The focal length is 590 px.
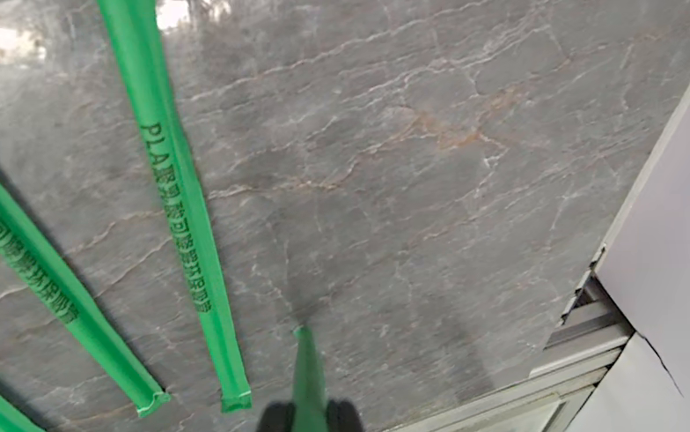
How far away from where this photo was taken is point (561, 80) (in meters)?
0.202

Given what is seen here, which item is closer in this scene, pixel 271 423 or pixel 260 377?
pixel 271 423

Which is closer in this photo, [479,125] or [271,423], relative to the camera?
[271,423]

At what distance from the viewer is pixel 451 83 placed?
0.183m

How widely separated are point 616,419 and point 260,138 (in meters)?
0.433

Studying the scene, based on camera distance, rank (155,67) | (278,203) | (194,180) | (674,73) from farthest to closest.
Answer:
(674,73) > (278,203) > (194,180) > (155,67)

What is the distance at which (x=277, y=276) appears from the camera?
0.229 meters

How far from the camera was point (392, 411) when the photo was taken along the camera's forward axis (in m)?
0.376

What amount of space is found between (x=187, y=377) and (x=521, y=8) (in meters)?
0.190

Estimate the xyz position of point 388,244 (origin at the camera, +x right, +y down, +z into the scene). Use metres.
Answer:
(0.016, 0.009, 0.240)

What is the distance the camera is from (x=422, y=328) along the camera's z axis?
12.12 inches

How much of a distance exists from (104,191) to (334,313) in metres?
0.126

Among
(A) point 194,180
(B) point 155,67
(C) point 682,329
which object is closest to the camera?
(B) point 155,67

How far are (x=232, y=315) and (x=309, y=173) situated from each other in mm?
74

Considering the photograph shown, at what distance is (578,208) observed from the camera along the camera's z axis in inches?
10.76

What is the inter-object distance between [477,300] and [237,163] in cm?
16.9

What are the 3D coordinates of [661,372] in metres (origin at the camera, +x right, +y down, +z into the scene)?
(0.207, 0.091, 0.433)

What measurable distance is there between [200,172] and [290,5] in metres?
0.056

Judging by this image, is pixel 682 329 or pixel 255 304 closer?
pixel 255 304

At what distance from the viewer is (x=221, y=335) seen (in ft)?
0.775

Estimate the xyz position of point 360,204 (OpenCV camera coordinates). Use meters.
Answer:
(0.005, -0.005, 0.213)

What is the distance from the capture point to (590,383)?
49.7cm

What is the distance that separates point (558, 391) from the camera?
0.482 metres
